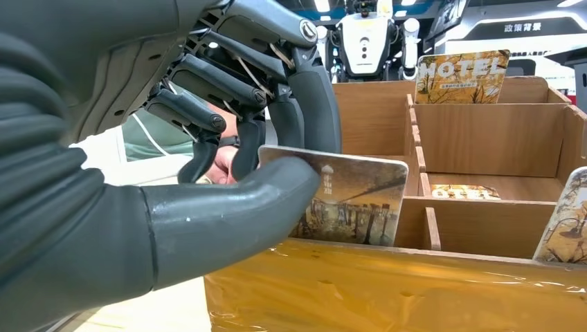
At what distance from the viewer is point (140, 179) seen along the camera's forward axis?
460mm
